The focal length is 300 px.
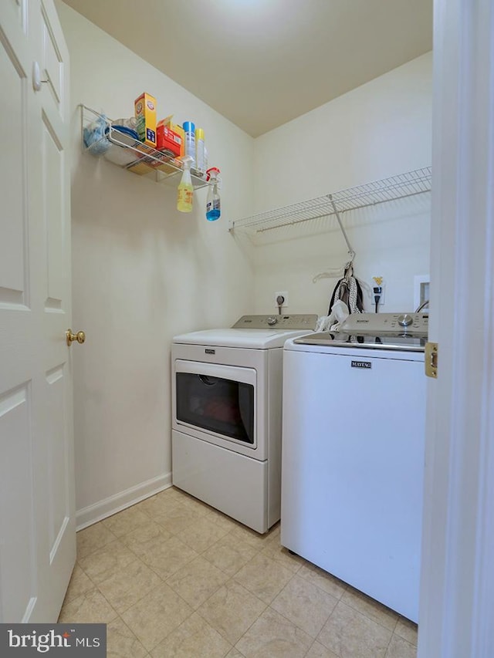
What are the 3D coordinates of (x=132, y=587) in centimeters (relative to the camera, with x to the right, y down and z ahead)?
(-44, 99, 115)

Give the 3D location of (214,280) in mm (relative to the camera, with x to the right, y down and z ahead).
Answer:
(-227, -345, 2125)

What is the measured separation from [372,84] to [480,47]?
5.52 feet

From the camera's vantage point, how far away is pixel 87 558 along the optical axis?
129cm

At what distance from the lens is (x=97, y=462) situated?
60.4 inches

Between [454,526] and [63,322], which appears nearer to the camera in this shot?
[454,526]

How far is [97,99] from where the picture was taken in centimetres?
150

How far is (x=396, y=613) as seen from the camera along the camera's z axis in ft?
3.47

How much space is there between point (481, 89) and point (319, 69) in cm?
166

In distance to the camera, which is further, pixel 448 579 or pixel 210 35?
pixel 210 35

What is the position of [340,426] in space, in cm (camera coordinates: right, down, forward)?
(36, 37, 114)

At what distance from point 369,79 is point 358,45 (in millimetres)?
256

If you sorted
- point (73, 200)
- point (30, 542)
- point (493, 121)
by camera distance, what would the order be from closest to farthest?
point (493, 121), point (30, 542), point (73, 200)

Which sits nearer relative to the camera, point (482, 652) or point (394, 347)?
point (482, 652)

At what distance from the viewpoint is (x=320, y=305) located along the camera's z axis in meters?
2.03

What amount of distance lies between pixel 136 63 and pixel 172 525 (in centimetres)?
246

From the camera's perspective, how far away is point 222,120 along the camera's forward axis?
7.07 ft

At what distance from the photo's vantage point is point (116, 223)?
1.58m

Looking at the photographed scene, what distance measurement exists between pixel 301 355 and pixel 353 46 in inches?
65.9

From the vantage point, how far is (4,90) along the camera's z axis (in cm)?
67

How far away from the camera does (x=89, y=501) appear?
1.51 meters

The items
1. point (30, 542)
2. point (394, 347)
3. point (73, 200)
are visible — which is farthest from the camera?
point (73, 200)

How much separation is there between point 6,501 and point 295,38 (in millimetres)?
2229
